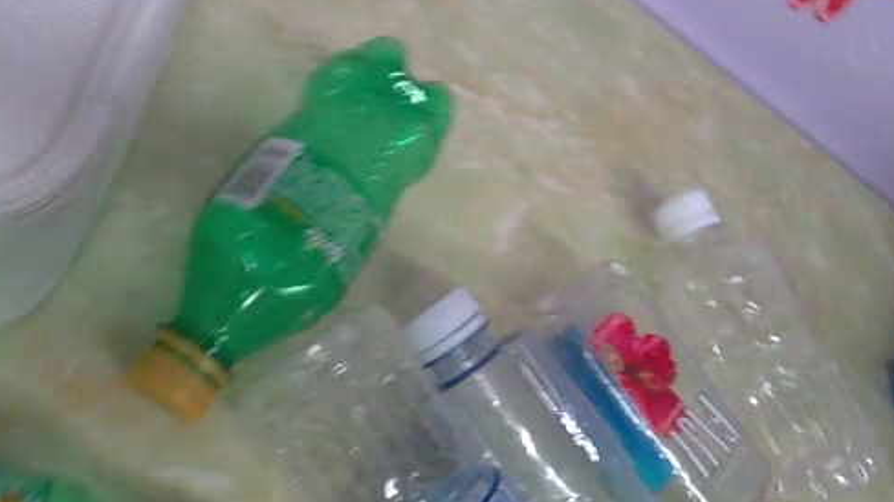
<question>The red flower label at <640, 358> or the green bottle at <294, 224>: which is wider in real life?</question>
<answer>The green bottle.</answer>
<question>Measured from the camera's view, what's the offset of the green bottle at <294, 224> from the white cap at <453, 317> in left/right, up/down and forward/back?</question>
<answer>Left by 0.058 m; up by 0.034 m; back by 0.037 m.</answer>
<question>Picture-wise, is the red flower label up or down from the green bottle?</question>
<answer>Down.</answer>
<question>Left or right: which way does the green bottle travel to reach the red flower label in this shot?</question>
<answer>Right.</answer>
